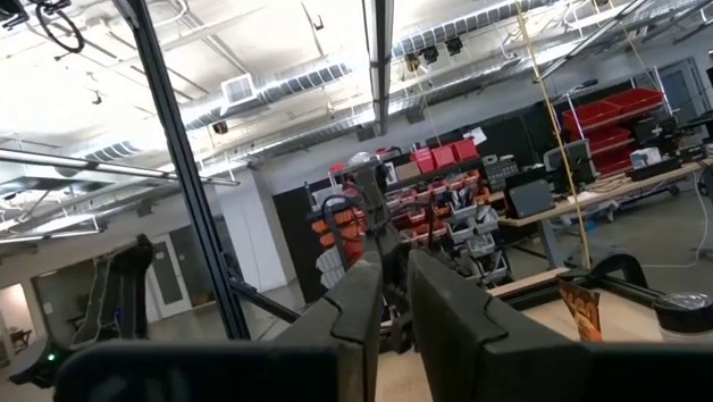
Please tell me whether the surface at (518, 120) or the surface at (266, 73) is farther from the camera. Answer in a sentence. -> Comparing how far the surface at (518, 120) and the surface at (266, 73) are from the camera, the farther is the surface at (518, 120).
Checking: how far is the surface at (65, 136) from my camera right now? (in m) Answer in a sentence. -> Along the camera's viewing axis, the surface at (65, 136) is 3.47m out.
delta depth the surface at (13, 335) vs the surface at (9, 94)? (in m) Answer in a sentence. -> Relative to the surface at (9, 94), the surface at (13, 335) is further back by 1.47m.
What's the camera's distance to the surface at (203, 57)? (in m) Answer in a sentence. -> Judging by eye, the surface at (203, 57) is 3.26m from the camera.
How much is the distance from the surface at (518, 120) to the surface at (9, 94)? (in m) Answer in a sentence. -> The straight-line distance between the surface at (518, 120) and the surface at (9, 94) is 5.07m.
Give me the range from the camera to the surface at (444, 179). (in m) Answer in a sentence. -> The distance between the lens and the surface at (444, 179) is 2.40m.
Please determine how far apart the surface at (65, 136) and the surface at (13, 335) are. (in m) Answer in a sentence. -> The real-world distance between the surface at (65, 136) and the surface at (13, 335) is approximately 2.58m.
